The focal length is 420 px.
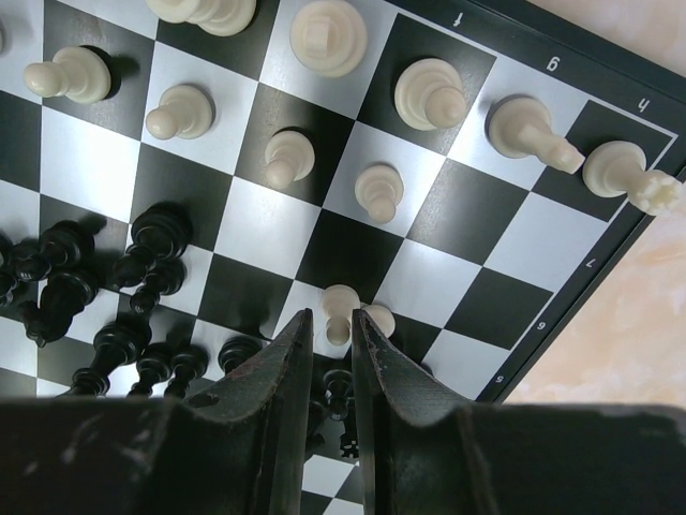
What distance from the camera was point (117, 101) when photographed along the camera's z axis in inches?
5.12

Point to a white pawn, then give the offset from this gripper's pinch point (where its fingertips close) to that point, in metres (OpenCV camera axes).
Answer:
(342, 306), offset (0.004, -0.004, 0.005)

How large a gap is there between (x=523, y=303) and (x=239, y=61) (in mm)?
132

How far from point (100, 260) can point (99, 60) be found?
0.238ft

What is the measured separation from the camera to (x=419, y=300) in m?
0.164

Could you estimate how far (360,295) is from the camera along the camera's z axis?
0.535 ft

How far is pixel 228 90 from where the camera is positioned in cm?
12.7

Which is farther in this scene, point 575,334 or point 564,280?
point 575,334

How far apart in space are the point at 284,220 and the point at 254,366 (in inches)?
2.65

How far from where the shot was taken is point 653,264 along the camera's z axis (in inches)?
6.73

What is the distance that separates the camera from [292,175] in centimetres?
11.9

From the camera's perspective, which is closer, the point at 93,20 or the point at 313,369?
the point at 93,20

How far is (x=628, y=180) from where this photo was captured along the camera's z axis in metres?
0.119

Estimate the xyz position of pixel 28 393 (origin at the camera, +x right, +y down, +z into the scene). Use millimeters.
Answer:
(-149, 63, 197)

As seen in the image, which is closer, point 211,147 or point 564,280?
point 211,147

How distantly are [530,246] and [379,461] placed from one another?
11.0 cm

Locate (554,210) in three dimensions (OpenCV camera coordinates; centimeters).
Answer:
(7.3, -1.7, 14.4)

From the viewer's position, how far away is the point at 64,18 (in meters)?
0.120
